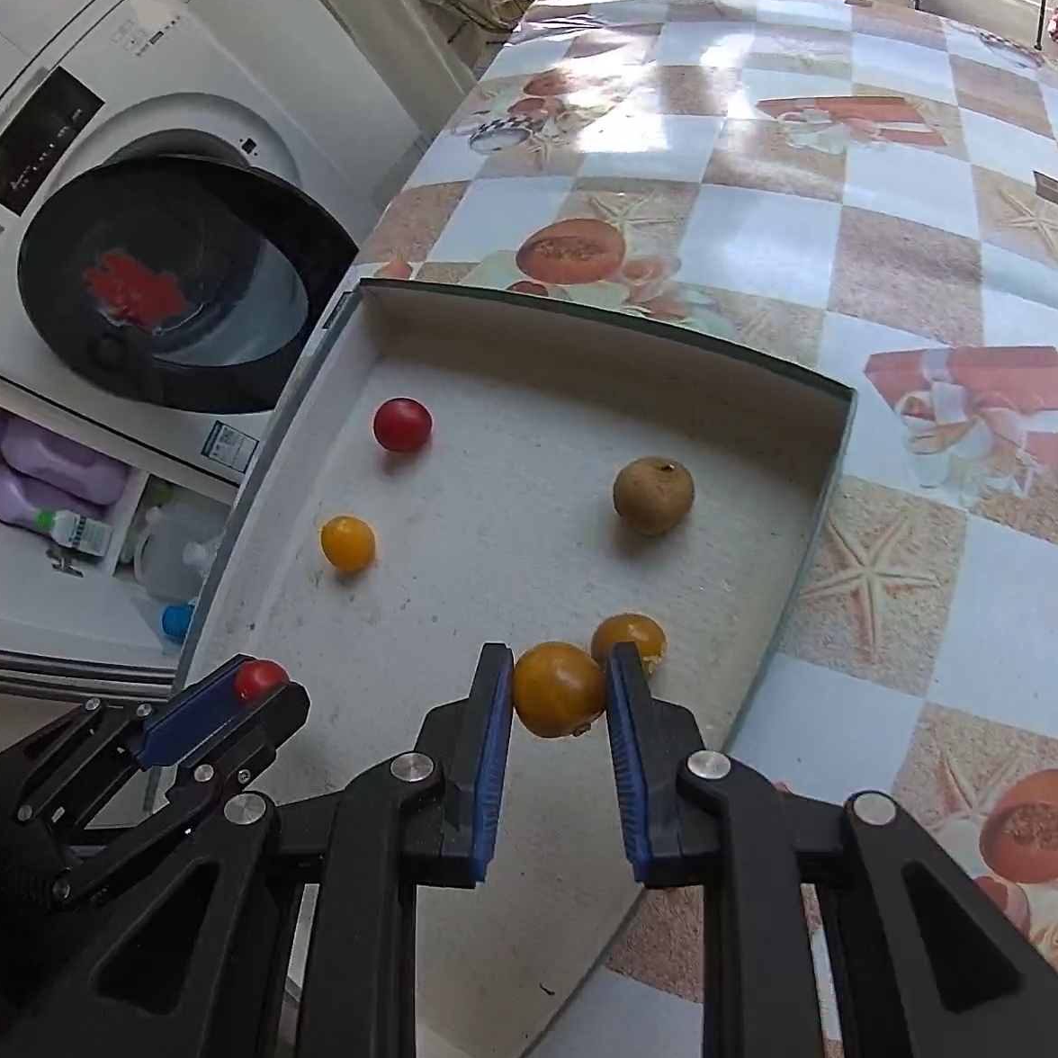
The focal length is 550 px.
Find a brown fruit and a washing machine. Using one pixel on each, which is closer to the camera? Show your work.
Brown fruit: at (651, 487), depth ≈ 16.4 cm
Washing machine: at (176, 296), depth ≈ 47.3 cm
Depths: 16.4 < 47.3
Closer: brown fruit
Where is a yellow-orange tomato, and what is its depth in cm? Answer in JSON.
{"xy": [346, 539], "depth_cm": 20.4}
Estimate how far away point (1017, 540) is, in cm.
13.8
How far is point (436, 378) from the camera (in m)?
0.232
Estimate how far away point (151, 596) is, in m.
0.772
